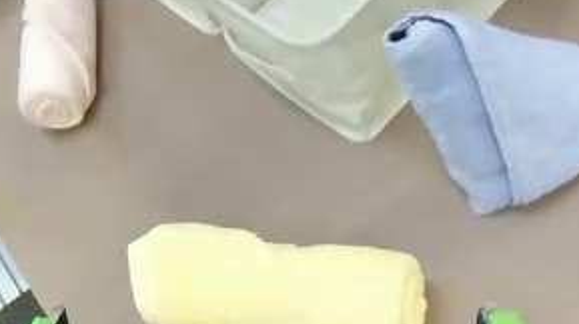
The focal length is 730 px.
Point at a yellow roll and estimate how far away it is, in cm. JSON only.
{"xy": [205, 281], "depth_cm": 54.2}
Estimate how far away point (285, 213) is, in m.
0.633
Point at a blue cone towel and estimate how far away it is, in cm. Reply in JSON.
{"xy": [521, 111], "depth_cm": 48.1}
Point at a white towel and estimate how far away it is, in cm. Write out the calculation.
Pixel: (59, 41)
Edge pixels: (23, 41), (95, 41)
Apparent size = 95 − 23 = 72 px
Real size ≈ 8.2 cm
Depth = focal length × real size ÷ apparent size = 730 × 8.2 ÷ 72 = 83.1 cm
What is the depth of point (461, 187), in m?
0.582
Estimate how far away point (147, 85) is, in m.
0.777
